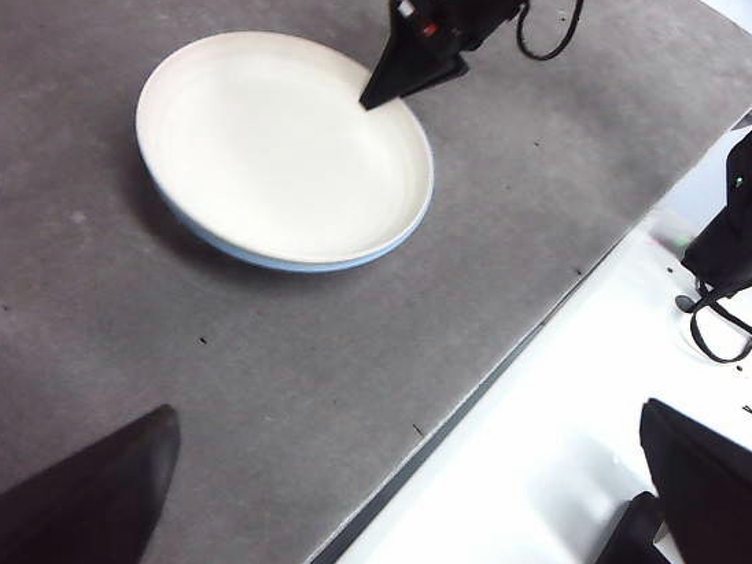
Approach-axis distance from fingertips to the white plate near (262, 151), please.
=> ~0.388 m
What's the horizontal offset of the white plate from the tool tip in this view?
=> 0.119 m left
